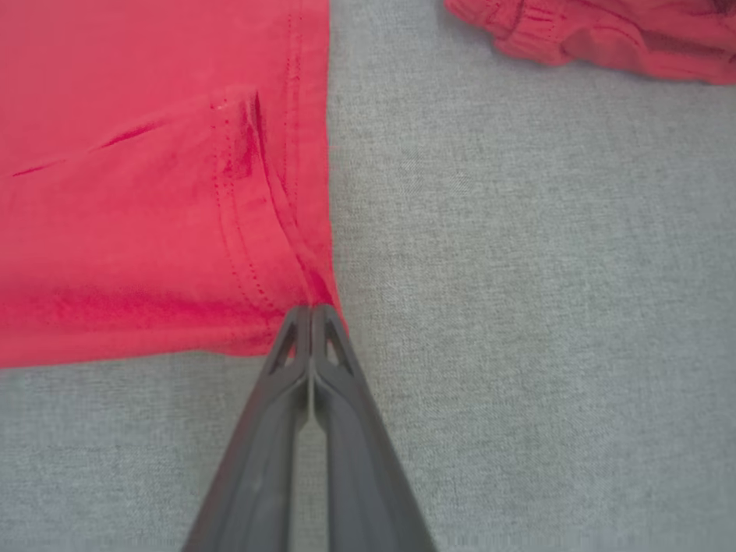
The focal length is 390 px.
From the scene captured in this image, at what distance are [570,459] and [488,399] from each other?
39 mm

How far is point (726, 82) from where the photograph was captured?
0.208m

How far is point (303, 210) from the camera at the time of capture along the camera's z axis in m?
0.159

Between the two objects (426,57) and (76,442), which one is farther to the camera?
(426,57)

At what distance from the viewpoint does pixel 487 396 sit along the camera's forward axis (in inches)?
5.91

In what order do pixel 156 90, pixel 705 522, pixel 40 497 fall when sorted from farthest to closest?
pixel 156 90 > pixel 705 522 > pixel 40 497

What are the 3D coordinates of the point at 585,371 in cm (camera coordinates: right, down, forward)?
(8.5, 3.8, 15.7)

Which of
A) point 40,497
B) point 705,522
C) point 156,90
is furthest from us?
point 156,90

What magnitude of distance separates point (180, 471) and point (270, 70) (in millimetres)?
178

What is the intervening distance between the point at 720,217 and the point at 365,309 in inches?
6.48

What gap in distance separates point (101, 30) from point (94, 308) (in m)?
0.146

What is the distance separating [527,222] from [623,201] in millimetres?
45

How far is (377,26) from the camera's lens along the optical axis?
0.193 metres

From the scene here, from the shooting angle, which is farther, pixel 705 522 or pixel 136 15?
pixel 136 15

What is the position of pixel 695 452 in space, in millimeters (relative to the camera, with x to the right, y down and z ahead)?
(129, 69, 155)

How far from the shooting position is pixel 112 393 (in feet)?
0.433

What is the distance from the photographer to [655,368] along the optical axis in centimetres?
16.1

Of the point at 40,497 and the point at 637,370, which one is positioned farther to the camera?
the point at 637,370

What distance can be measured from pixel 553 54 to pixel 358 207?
0.110 m

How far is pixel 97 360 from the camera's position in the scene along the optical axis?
0.133 metres

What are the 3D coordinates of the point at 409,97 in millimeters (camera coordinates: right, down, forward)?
(18, -79, 180)

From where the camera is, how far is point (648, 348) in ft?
0.533

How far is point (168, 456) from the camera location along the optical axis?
5.08 inches
